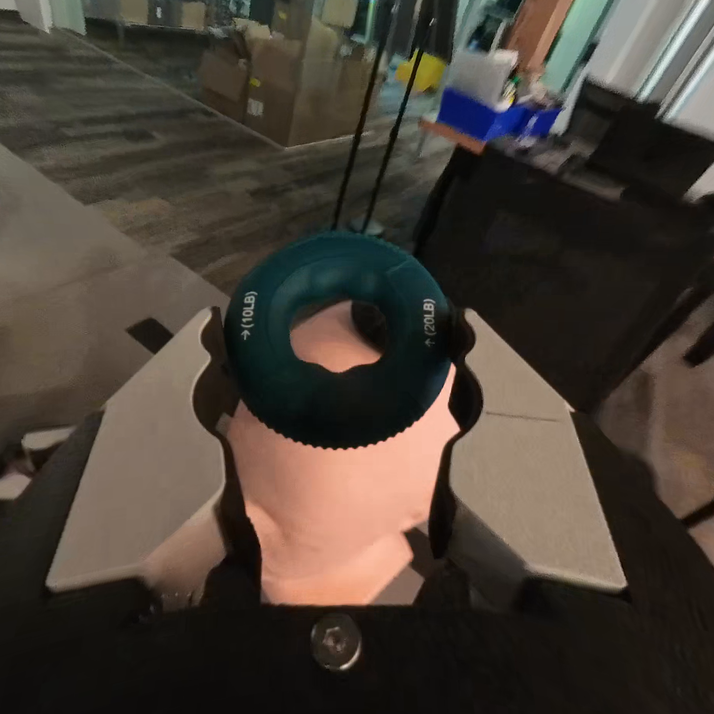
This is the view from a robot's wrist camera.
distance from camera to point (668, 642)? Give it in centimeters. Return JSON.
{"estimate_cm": 5.6}
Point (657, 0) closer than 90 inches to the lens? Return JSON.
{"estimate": false}
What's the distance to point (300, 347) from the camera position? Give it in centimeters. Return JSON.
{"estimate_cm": 19.5}
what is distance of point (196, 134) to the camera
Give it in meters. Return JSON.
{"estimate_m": 2.909}
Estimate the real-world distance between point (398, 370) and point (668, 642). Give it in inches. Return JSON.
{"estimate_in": 3.4}
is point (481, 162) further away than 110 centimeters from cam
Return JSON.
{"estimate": false}
